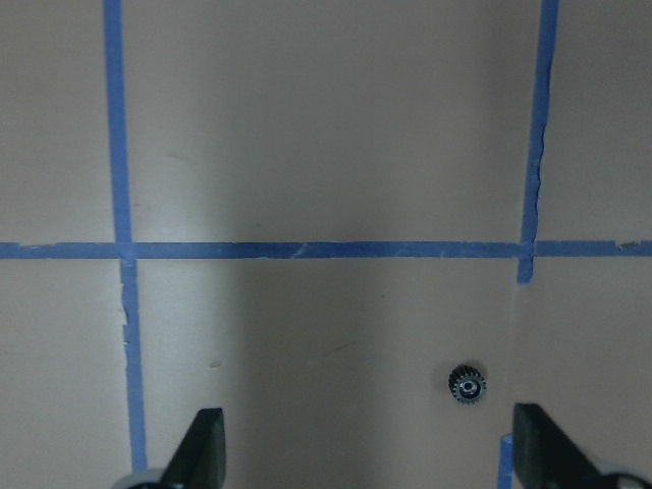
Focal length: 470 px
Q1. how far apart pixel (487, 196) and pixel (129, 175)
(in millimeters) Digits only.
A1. 213

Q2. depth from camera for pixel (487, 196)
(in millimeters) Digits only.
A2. 284

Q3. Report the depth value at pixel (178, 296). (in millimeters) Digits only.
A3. 291

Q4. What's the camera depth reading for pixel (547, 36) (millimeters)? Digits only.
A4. 269

